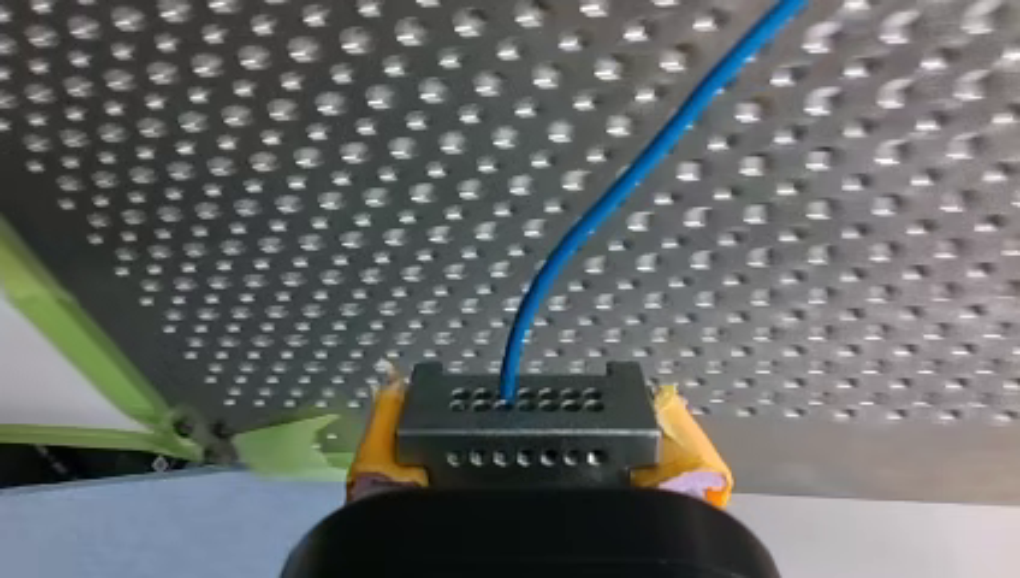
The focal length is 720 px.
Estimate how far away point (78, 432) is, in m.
0.51
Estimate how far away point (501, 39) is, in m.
0.23
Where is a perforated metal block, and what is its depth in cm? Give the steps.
Position in the image: (561, 439)
Endpoints: (400, 425), (657, 425)
Apparent span = 657 - 400 = 257 px
Real span: about 4.0 cm
Depth = focal length * real span / apparent span = 720 * 4.0 / 257 = 11.2 cm
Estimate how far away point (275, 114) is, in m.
0.27
